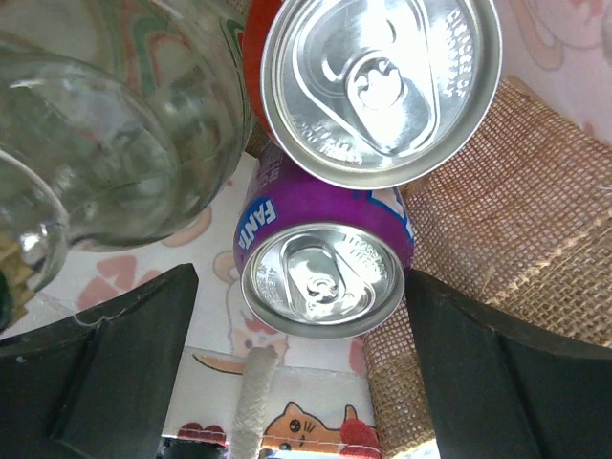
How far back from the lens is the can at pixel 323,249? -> 0.113 meters
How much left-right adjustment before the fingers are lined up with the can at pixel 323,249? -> Right 0.008 meters
